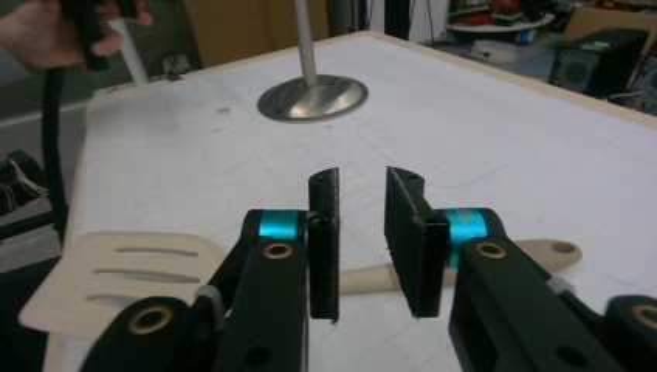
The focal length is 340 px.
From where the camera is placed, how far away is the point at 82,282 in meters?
0.187

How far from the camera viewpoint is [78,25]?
1.227ft

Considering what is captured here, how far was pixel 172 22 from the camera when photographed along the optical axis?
7.302ft

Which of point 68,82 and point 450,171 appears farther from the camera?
point 68,82

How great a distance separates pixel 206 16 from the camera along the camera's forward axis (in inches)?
65.95

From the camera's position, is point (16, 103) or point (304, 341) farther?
point (16, 103)

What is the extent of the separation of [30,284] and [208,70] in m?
0.430

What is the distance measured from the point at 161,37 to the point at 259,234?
2.620 m

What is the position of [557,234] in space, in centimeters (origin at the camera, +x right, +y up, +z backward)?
(15.5, -3.4, -22.7)

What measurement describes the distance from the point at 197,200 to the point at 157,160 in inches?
3.99

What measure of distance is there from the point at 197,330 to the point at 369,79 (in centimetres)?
46.9

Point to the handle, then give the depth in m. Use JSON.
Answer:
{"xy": [364, 278], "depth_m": 0.206}

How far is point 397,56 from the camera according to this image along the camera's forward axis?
55.5cm

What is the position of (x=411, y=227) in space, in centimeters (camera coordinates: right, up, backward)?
(2.0, -1.0, -8.1)

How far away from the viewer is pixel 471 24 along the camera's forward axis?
2603 mm

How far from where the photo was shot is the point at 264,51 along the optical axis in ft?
6.113

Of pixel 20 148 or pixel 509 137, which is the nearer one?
pixel 509 137

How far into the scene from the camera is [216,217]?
274 mm
